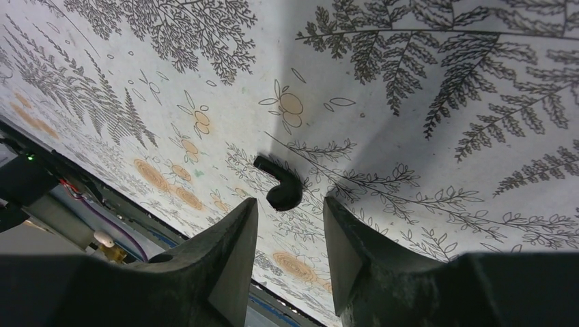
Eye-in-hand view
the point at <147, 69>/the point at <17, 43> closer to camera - The point at <147, 69>.
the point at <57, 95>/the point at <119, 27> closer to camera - The point at <119, 27>.
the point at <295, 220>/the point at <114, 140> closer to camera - The point at <295, 220>.
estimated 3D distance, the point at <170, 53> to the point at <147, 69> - 2.6 cm.
